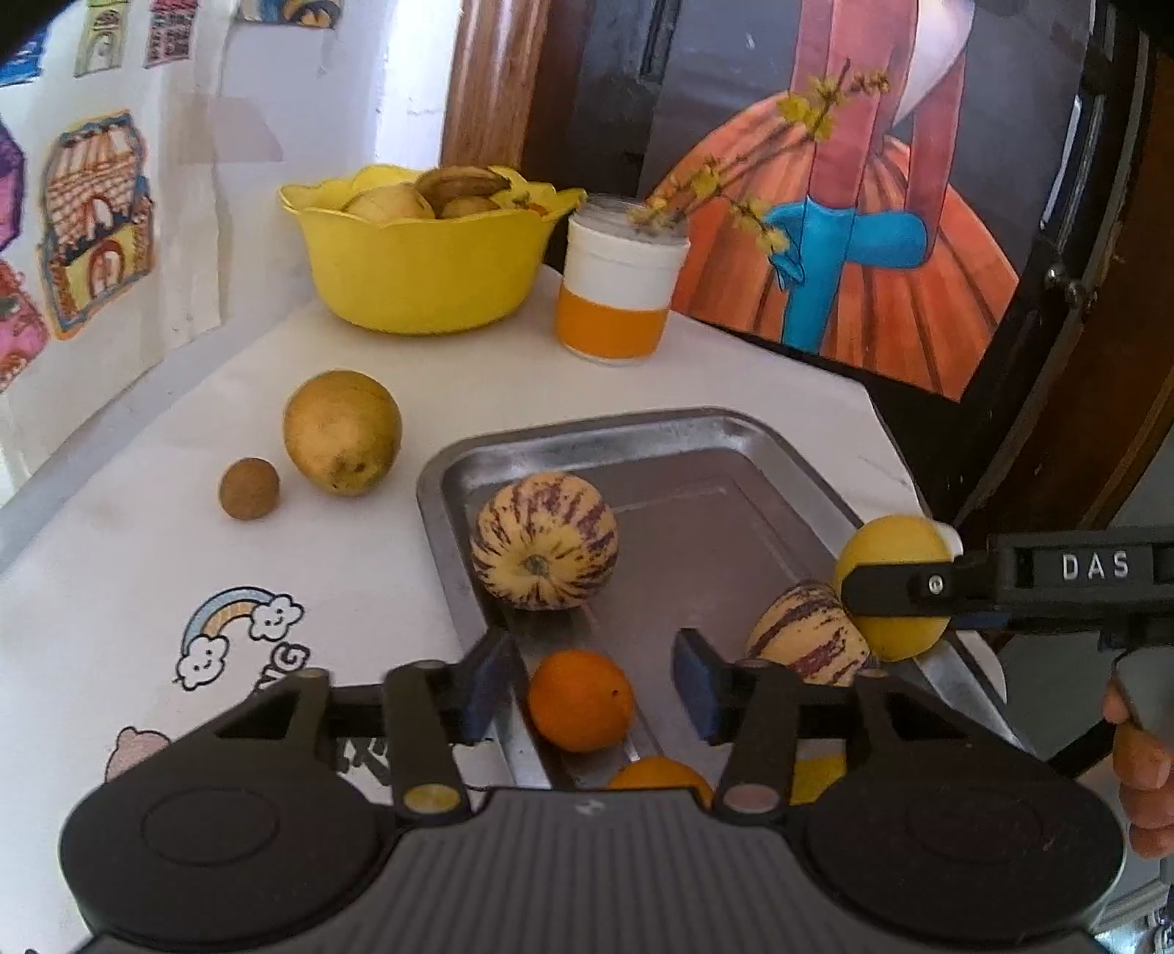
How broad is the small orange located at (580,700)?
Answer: 0.031 metres
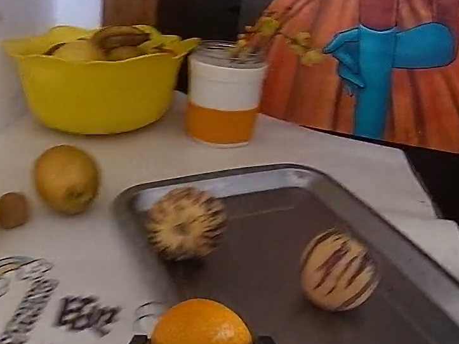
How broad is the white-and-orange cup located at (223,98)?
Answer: 0.076 metres
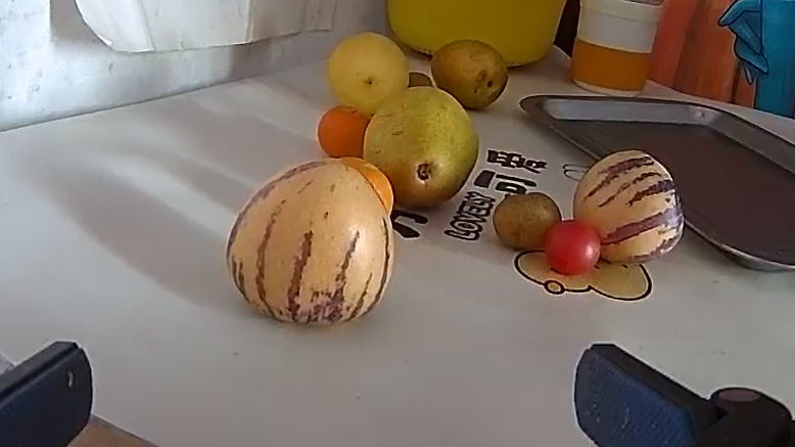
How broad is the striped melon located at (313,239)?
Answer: 0.050 metres
